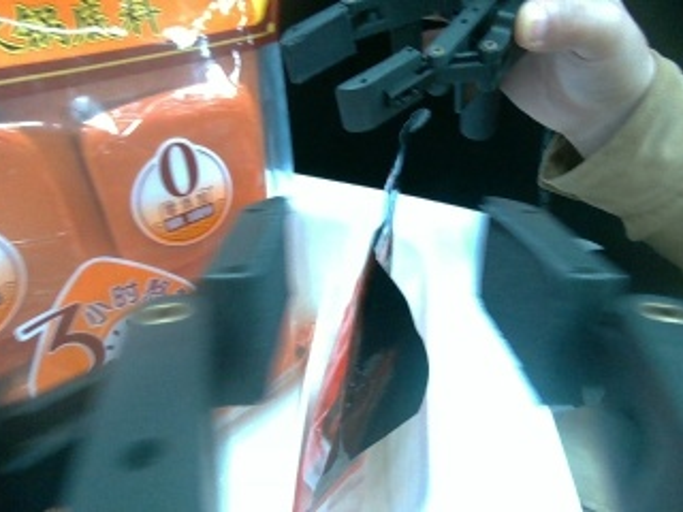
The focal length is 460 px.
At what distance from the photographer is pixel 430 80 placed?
8.31 inches

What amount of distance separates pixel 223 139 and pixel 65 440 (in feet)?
0.382

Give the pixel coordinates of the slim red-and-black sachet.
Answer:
(368,374)

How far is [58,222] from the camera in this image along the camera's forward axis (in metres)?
0.134

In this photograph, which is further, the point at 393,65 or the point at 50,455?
the point at 393,65

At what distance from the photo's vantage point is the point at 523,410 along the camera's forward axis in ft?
0.870

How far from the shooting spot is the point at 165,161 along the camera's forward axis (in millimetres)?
150

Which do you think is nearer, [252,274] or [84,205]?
[252,274]

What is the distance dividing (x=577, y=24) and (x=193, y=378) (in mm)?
257

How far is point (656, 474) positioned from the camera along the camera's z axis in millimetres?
60

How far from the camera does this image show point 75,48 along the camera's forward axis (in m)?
0.126

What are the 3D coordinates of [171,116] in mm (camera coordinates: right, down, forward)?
(-53, -44, 147)

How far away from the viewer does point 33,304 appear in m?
0.136

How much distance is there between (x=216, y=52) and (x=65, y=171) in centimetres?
6.0

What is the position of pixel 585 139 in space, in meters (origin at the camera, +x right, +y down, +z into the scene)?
(0.172, -0.082, 0.320)

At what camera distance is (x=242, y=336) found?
8.4 cm

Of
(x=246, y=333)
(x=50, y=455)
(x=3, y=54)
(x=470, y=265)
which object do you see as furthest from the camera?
(x=470, y=265)

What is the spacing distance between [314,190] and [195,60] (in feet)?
0.768
